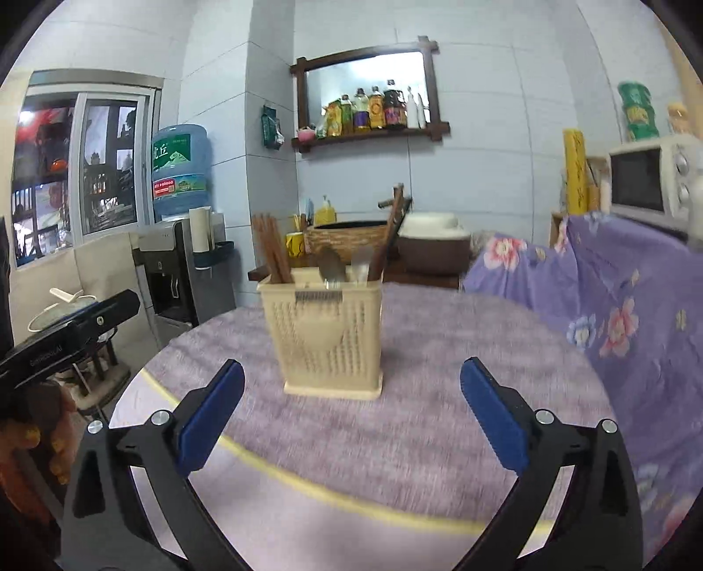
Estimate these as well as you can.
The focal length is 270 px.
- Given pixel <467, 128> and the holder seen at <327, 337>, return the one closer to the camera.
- Of pixel <467, 128> and the holder seen at <327, 337>, the shallower in depth is the holder seen at <327, 337>.
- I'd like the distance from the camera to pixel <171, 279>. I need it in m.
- The depth of pixel <171, 279> is 0.943 m.
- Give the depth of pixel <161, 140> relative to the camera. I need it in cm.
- The depth of pixel <161, 140> is 77.6 cm.
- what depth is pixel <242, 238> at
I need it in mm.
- The camera is separated from pixel <242, 238> by 1075 mm.
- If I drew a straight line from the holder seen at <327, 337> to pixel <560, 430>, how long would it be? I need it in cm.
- Measured in 3D, the distance from the holder seen at <327, 337> to pixel <560, 430> is 26.6 cm.
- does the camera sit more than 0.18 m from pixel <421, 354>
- Yes
